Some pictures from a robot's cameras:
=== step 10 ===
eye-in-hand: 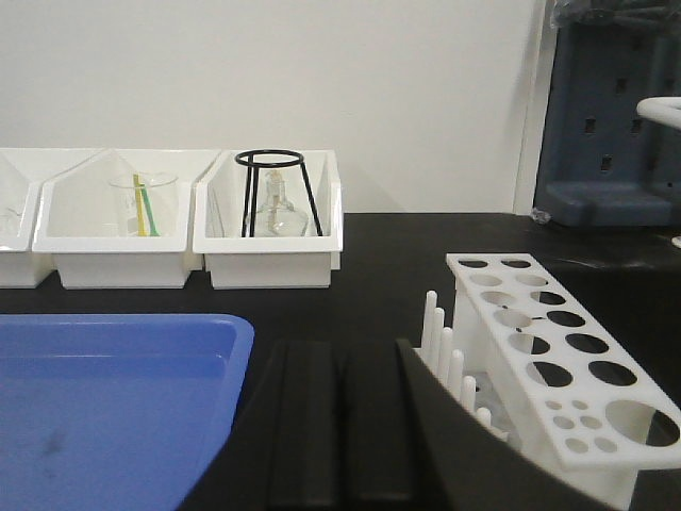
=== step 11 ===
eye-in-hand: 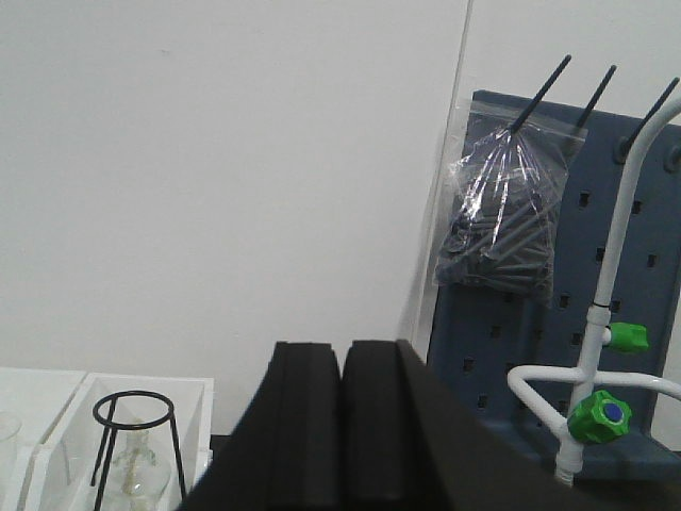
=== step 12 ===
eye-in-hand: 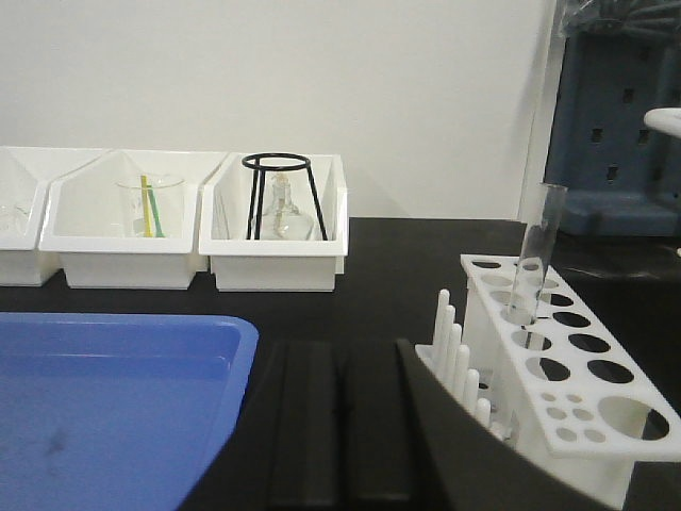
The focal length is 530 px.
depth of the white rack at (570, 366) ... 0.30 metres
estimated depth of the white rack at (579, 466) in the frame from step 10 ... 0.23 metres
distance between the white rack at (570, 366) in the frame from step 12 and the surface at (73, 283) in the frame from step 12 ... 0.50 metres
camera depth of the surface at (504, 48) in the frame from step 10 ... 0.76 metres
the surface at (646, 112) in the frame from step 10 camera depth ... 0.60 metres
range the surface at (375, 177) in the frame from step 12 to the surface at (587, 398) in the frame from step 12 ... 0.58 metres
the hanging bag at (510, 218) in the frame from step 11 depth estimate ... 0.73 metres
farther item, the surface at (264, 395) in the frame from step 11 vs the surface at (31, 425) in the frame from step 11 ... The surface at (31, 425) in the frame from step 11
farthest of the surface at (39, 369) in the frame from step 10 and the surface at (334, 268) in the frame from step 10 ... The surface at (334, 268) in the frame from step 10
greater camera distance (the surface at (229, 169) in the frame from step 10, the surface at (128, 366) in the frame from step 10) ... The surface at (229, 169) in the frame from step 10
